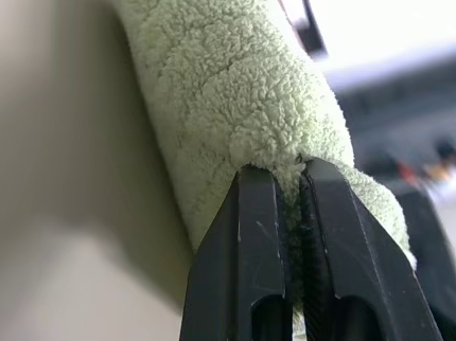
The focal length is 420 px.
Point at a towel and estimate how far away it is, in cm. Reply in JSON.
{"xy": [237, 97], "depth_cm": 9.7}
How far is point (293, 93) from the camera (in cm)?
9.6
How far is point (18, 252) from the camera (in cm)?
7.3
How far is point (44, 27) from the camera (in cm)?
9.6
